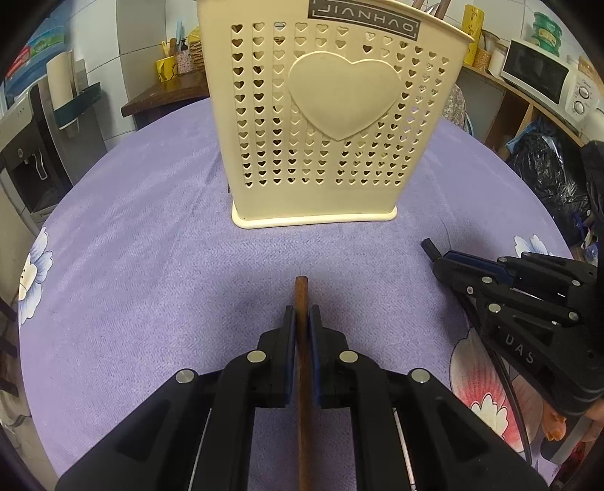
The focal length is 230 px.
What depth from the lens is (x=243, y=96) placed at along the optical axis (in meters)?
0.089

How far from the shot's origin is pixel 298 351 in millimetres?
113

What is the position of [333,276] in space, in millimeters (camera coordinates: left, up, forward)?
(-19, -14, 146)

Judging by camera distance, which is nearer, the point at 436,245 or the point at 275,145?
the point at 275,145

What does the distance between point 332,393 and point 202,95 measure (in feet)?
2.319

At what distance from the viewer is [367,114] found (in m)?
0.103

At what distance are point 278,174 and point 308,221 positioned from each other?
4.6 cm

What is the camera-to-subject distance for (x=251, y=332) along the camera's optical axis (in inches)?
4.78

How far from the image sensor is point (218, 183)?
0.624 feet

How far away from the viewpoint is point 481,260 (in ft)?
0.404

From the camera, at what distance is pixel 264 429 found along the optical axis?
0.299 feet

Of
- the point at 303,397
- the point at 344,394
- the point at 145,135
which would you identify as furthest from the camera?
the point at 145,135

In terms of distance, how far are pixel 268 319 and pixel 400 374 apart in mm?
78

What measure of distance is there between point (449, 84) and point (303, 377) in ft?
0.587

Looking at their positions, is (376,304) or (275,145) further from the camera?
(376,304)

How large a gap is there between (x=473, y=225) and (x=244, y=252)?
217 mm

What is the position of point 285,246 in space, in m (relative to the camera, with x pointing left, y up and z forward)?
(0.012, 0.005, 0.157)

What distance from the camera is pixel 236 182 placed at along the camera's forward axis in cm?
13.4

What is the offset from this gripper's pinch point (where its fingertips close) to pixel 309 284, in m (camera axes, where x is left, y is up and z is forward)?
(-0.004, 0.015, 0.011)

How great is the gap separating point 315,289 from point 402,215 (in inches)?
4.14

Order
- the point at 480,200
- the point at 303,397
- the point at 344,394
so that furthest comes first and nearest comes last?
the point at 480,200 > the point at 303,397 > the point at 344,394

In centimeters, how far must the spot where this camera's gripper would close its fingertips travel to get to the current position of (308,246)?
4.8

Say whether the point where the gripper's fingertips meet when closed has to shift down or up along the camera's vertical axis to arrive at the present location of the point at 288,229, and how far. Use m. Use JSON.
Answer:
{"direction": "up", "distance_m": 0.052}

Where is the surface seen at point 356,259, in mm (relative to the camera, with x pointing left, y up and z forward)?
(-37, -4, 155)

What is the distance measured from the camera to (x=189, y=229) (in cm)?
16.0

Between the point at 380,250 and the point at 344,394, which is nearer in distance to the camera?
the point at 344,394

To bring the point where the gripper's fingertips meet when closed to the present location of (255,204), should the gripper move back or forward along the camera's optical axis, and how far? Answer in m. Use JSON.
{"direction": "forward", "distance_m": 0.022}
